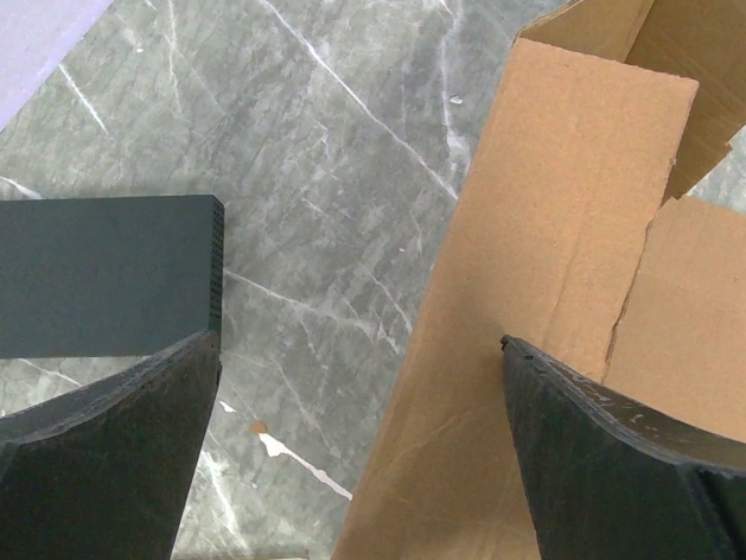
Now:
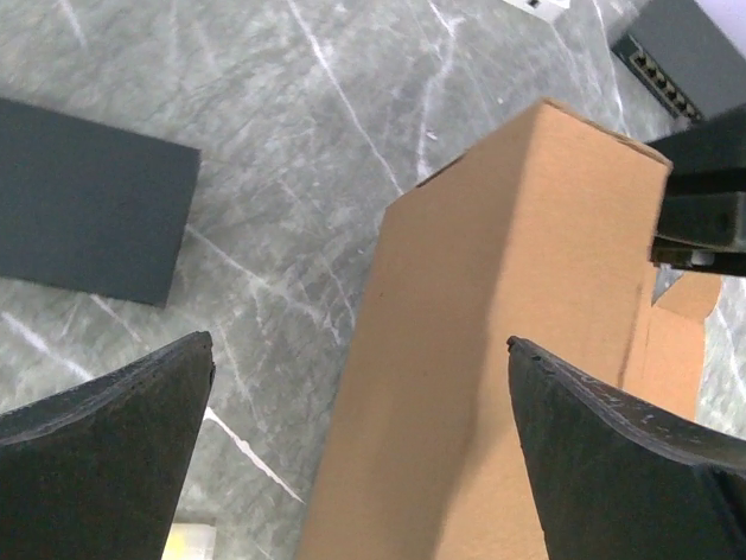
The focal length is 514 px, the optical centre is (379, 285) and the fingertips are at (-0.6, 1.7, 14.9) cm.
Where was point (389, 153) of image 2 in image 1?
[412, 135]
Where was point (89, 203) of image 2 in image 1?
[129, 274]
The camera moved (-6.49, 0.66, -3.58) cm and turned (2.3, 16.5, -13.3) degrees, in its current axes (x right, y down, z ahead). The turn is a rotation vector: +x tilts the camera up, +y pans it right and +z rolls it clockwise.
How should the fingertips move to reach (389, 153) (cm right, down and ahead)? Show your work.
In image 1: (412, 135)
Lens distortion: small
With the camera's turn undone = (412, 135) rotated by (-2.3, -16.5, 13.3) degrees = (296, 150)
Disparity in x = 296 - 389 = -93 px
Pixels from centre = 296 - 379 = -83 px
Depth = (focal length * move right - pixels from centre * move ahead) / disparity = (514 * (-6.49) - (-83) * (-3.58)) / (-93) = (-3335.86 - 297.14) / (-93) = -3633 / (-93) = 39.1 cm
Right of the camera = (x - centre x) * depth / focal length = (389 - 379) * 39.1 / 514 = 0.8 cm
Down from the camera = (y - centre y) * depth / focal length = (153 - 285) * 39.1 / 514 = -10.0 cm
From the fingertips = (right, down, depth) - fingertips = (0.8, -10.0, 39.1) - (-0.6, 1.7, 14.9) = (1.4, -11.7, 24.2) cm
Between the fingers? no
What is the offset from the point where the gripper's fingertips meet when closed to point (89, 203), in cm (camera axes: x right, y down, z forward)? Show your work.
In image 1: (129, 274)
Lens distortion: small
With the camera's turn undone = (129, 274) rotated by (-2.3, -16.5, 13.3) degrees = (-79, 205)
Disparity in x = -79 - 89 = -168 px
Pixels from centre = -79 - 379 = -458 px
Depth = (focal length * move right - pixels from centre * move ahead) / disparity = (514 * (-6.49) - (-458) * (-3.58)) / (-168) = (-3335.86 - 1639.64) / (-168) = -4975.5 / (-168) = 29.6 cm
Right of the camera ≈ -16.9 cm
Down from the camera ≈ -4.8 cm
From the fingertips = (right, down, depth) - fingertips = (-16.9, -4.8, 29.6) - (-0.6, 1.7, 14.9) = (-16.3, -6.5, 14.7) cm
Between the fingers? no
